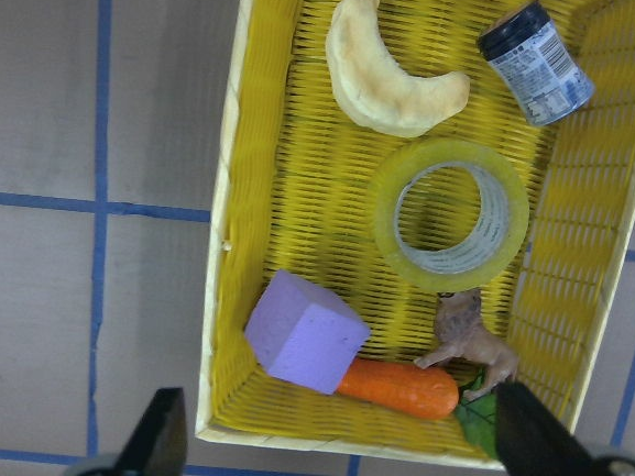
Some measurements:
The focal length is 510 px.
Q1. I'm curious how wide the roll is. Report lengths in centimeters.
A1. 11.0

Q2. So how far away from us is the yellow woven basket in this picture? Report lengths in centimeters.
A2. 40.7

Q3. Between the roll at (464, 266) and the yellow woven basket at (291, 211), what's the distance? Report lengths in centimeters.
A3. 13.8

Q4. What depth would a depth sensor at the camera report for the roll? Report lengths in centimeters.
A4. 37.6

